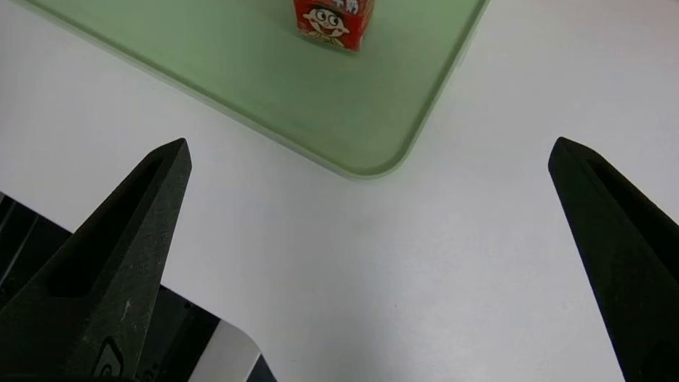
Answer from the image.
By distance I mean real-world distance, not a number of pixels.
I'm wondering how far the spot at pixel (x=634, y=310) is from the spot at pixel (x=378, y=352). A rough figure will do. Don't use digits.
twenty-nine centimetres

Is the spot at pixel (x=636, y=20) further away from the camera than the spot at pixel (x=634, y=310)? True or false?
true

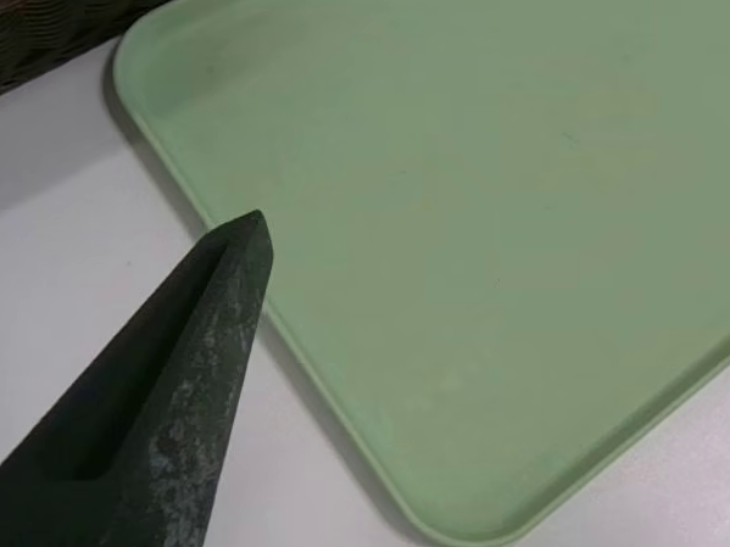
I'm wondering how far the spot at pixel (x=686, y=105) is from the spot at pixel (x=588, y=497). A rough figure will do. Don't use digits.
nineteen centimetres

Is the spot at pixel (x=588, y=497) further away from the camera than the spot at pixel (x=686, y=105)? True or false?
false

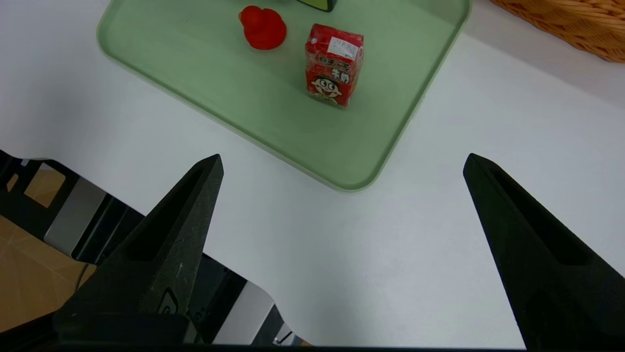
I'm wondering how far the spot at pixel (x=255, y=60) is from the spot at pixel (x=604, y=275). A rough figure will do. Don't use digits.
thirty-seven centimetres

